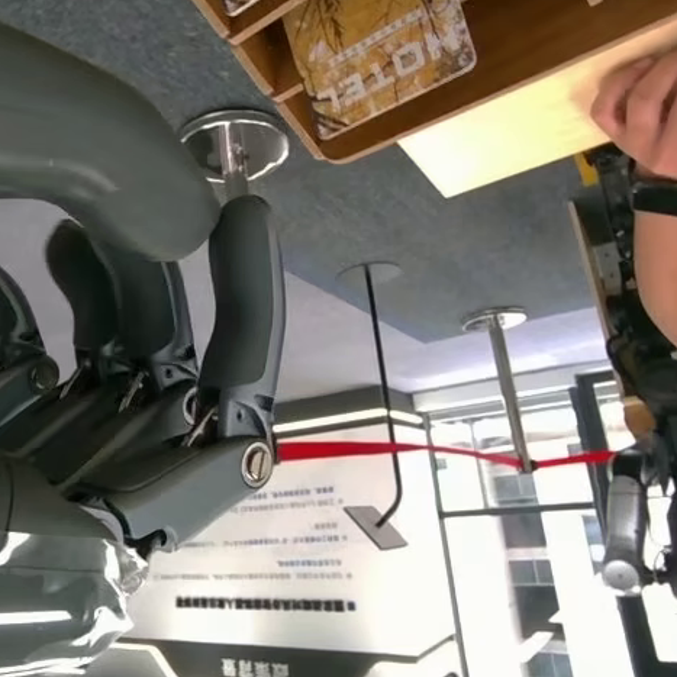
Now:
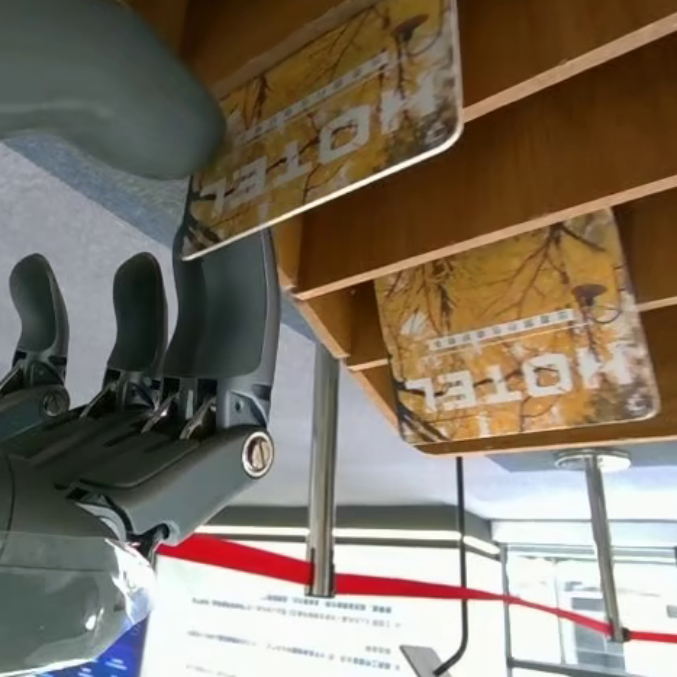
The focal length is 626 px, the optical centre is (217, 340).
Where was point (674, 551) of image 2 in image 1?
[569, 392]
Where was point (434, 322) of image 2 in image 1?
[331, 45]
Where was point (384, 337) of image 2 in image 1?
[298, 66]
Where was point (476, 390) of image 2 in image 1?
[365, 84]
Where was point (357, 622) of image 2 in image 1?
[304, 506]
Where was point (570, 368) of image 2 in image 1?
[422, 49]
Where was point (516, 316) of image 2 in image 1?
[385, 24]
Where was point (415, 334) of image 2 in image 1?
[319, 58]
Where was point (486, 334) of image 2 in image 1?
[367, 43]
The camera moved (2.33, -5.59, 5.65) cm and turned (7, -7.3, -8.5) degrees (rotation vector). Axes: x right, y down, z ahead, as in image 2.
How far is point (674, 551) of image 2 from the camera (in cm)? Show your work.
Same point in image 1: (569, 392)
Lens distortion: too large to triangulate
Depth by eye ≈ 476.1 cm
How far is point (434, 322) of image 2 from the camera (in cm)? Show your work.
Same point in image 1: (331, 45)
Lens distortion: small
With the camera's turn undone = (331, 45) rotated by (-7, 7.3, 8.5) degrees = (445, 150)
Disparity in y = 150 − 322 = -172 px
Pixels from centre = 150 − 340 = -190 px
Depth = (focal length × move down − pixels from centre × move ahead) ÷ disparity = (626 × (-5.59) − (-190) × 5.65) ÷ (-172) = (-3499.34 − (-1073.5)) ÷ (-172) = -2425.84 ÷ (-172) = 14.1 cm
